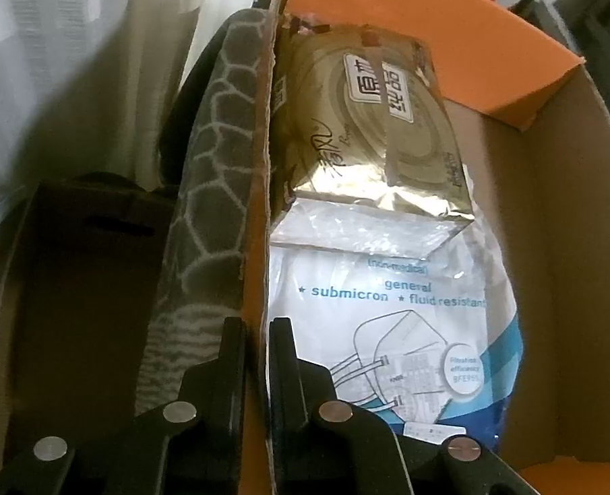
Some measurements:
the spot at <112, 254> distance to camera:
410mm
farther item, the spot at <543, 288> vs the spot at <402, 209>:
the spot at <543, 288>
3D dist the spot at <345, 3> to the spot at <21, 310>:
398mm
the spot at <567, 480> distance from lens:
192mm
